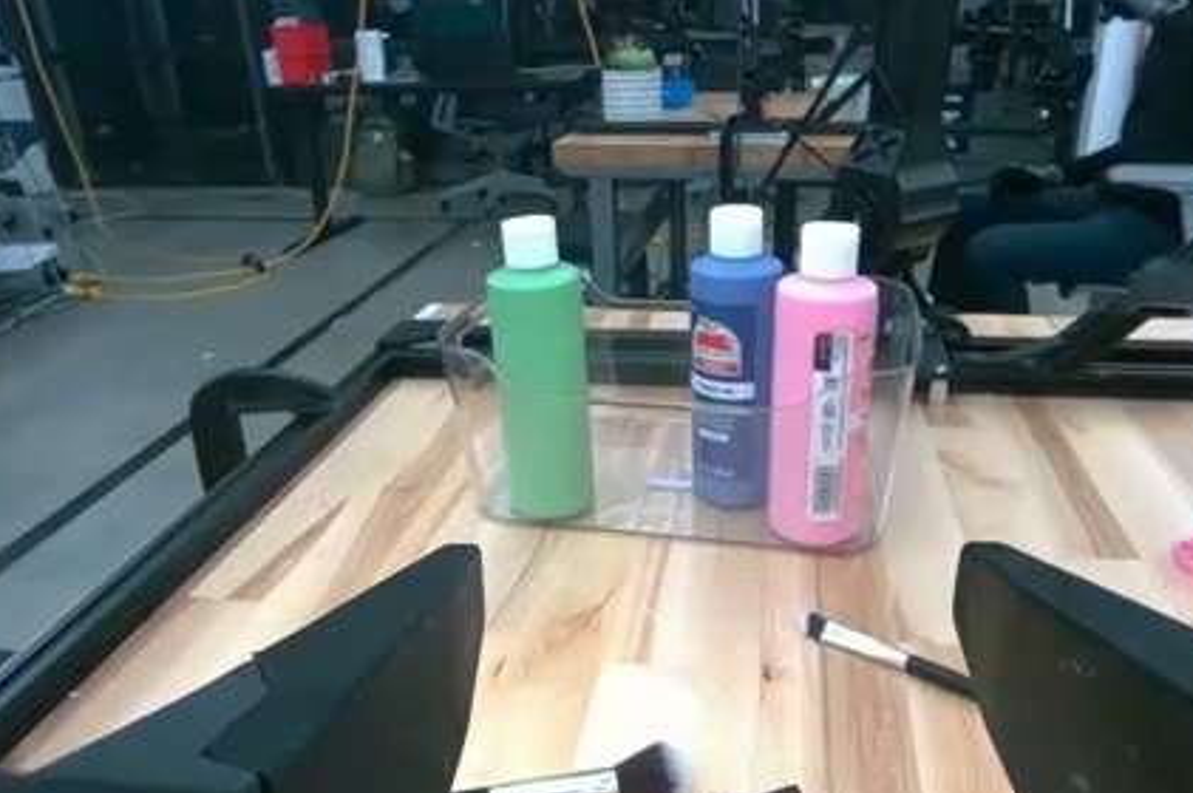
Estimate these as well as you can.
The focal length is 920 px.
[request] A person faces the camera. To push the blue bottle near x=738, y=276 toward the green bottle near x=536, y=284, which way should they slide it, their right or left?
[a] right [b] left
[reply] [a] right
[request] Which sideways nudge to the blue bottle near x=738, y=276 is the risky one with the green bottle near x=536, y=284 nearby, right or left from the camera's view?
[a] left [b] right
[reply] [a] left
